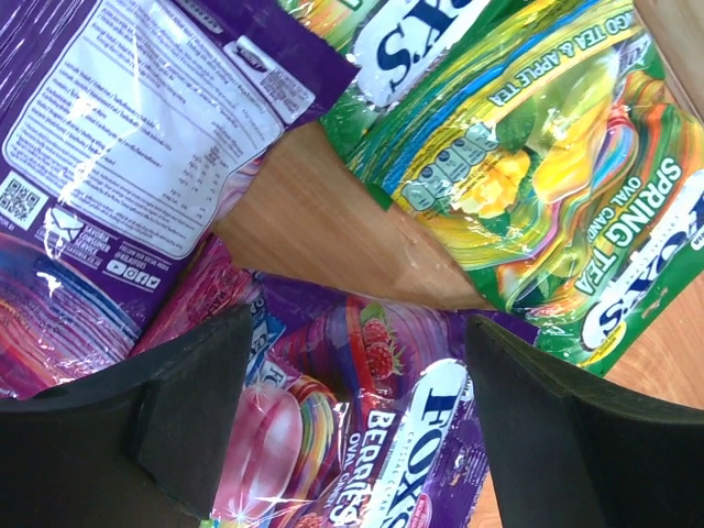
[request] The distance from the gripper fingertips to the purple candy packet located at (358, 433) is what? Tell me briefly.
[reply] Measured from the fingertips, the purple candy packet located at (358, 433) is 0.045 metres away.
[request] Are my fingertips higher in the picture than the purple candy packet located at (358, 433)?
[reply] Yes.
